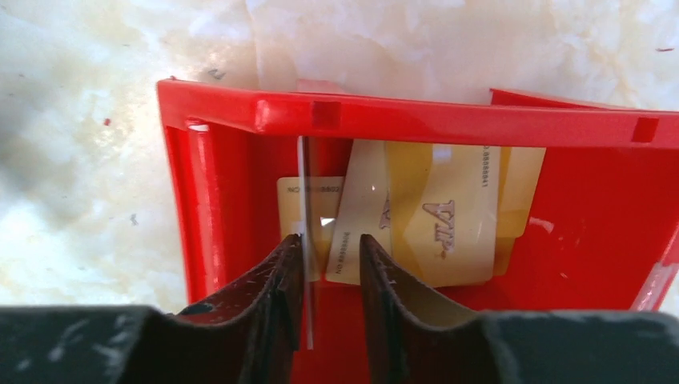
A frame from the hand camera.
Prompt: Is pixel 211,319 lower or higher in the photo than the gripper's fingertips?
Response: Lower.

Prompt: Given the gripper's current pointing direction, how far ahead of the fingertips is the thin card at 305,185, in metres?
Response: 0.03 metres.

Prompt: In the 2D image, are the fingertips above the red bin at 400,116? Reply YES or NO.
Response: NO.

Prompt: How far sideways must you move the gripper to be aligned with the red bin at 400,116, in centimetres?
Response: Right 2 centimetres.

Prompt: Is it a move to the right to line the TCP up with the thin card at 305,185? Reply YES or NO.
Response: NO.

